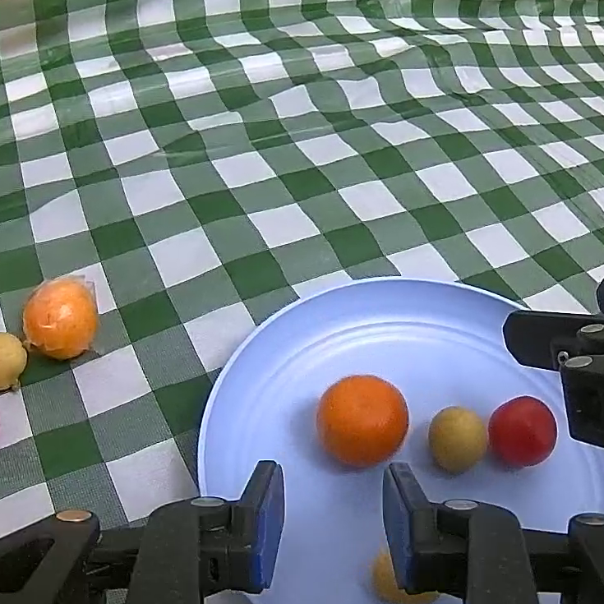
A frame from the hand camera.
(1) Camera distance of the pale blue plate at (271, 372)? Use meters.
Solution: 0.280 m
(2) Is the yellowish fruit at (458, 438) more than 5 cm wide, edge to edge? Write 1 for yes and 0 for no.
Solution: 0
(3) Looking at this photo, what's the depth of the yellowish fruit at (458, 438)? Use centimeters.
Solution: 25.9 cm
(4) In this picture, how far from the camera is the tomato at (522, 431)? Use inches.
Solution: 10.3 in
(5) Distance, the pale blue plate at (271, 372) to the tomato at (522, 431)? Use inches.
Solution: 4.6 in
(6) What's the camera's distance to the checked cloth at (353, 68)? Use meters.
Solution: 0.479 m
